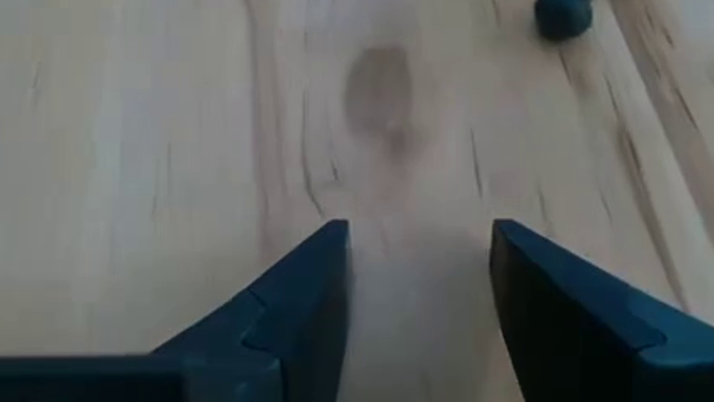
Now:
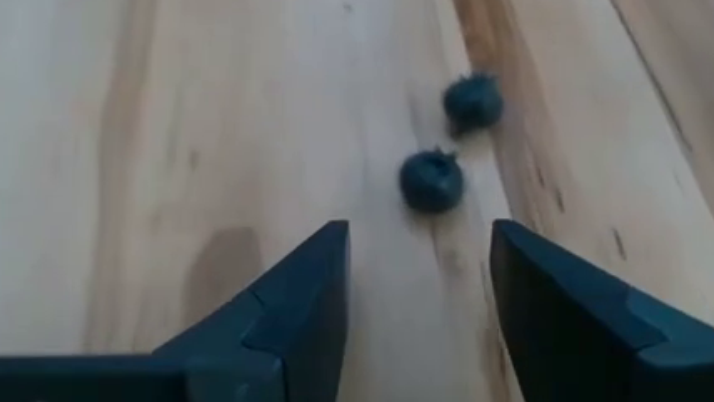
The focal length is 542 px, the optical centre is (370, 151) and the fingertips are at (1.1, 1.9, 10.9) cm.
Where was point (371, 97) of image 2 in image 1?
out of view
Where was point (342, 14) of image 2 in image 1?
out of view
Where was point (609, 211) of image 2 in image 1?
[713, 48]
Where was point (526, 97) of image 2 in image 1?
out of view
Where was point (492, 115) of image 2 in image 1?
out of view
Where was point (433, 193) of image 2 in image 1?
[567, 15]
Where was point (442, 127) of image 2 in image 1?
out of view
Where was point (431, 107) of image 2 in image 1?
out of view
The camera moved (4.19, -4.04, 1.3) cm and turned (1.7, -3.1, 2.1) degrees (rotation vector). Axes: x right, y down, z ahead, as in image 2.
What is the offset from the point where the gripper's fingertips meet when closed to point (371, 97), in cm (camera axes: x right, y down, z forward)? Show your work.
Match in image 1: out of view, so can't triangulate
Depth by eye ≈ 14.5 cm
Right of the camera = (x − centre x) × depth ÷ focal length = (371 − 370) × 14.5 ÷ 542 = 0.0 cm
Down from the camera = (y − centre y) × depth ÷ focal length = (97 − 151) × 14.5 ÷ 542 = -1.4 cm
From the fingertips = (right, down, depth) − fingertips = (0.0, -1.4, 14.5) − (1.1, 1.9, 10.9) = (-1.1, -3.3, 3.6) cm
Would closing now pinch that exact spot? no
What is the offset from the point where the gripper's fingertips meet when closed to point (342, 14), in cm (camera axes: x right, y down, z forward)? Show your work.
Match in image 1: out of view, so can't triangulate
Depth by eye ≈ 16.1 cm
Right of the camera = (x − centre x) × depth ÷ focal length = (342 − 370) × 16.1 ÷ 542 = -0.8 cm
Down from the camera = (y − centre y) × depth ÷ focal length = (14 − 151) × 16.1 ÷ 542 = -4.1 cm
From the fingertips = (right, down, depth) − fingertips = (-0.8, -4.1, 16.1) − (1.1, 1.9, 10.9) = (-1.9, -6.0, 5.2) cm
Would closing now pinch that exact spot? no
